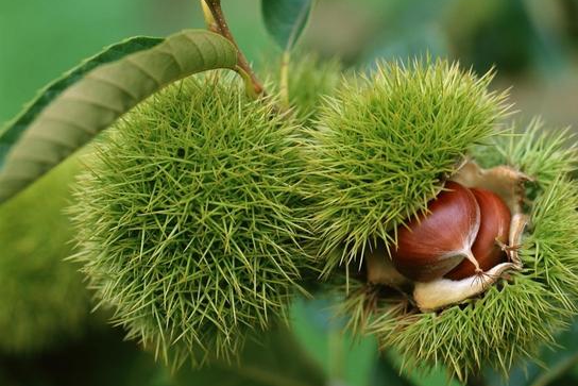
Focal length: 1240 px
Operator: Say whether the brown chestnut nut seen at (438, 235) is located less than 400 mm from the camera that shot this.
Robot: yep
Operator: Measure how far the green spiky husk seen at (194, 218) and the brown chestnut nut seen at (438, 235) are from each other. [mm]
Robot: As the crow flies, the green spiky husk seen at (194, 218) to the brown chestnut nut seen at (438, 235) is 65 mm.
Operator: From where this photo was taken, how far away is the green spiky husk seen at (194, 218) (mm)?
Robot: The green spiky husk seen at (194, 218) sits 321 mm from the camera.
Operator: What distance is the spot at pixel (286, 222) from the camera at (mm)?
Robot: Looking through the camera, the spot at pixel (286, 222) is about 327 mm away.
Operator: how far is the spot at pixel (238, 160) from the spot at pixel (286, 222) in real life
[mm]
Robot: The spot at pixel (286, 222) and the spot at pixel (238, 160) are 21 mm apart.
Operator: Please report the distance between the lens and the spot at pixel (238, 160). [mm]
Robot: Relative to the camera, the spot at pixel (238, 160) sits at a depth of 324 mm.
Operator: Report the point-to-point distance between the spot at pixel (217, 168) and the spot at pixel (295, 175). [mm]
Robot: Taking depth into account, the spot at pixel (217, 168) and the spot at pixel (295, 175) are 22 mm apart.
